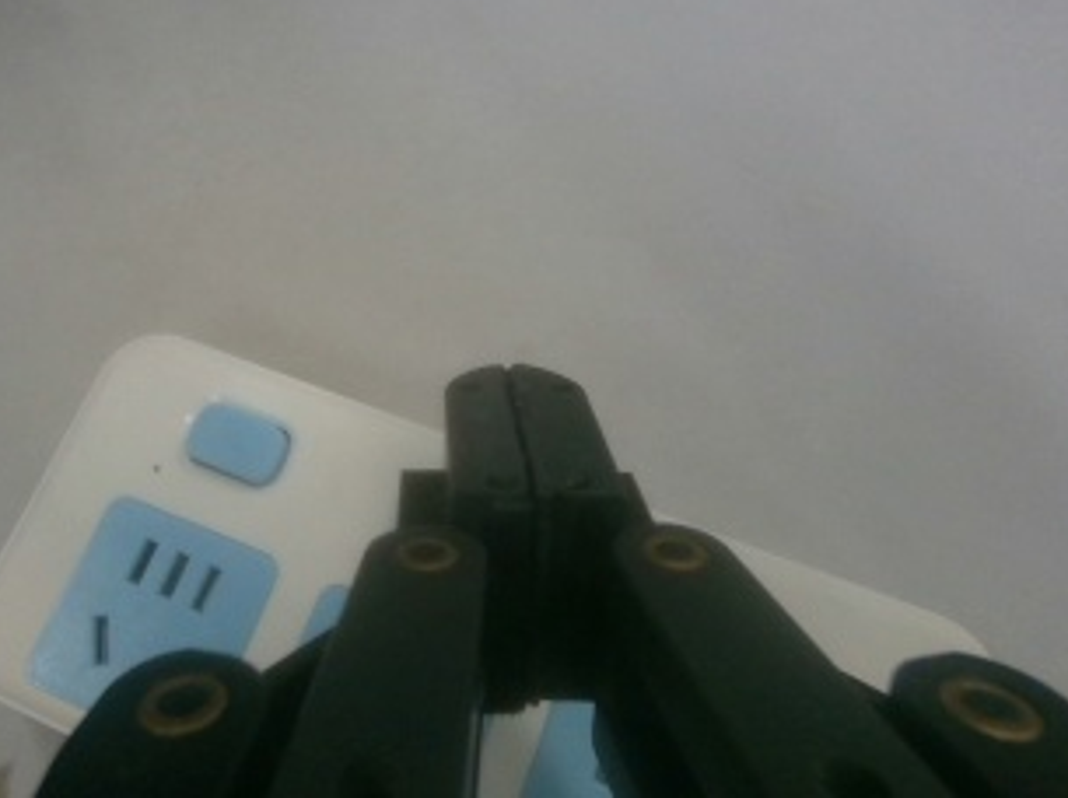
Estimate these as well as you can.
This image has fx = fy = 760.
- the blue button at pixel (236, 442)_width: 12 mm
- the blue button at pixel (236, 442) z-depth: 138 mm
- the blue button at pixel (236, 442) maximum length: 18 mm
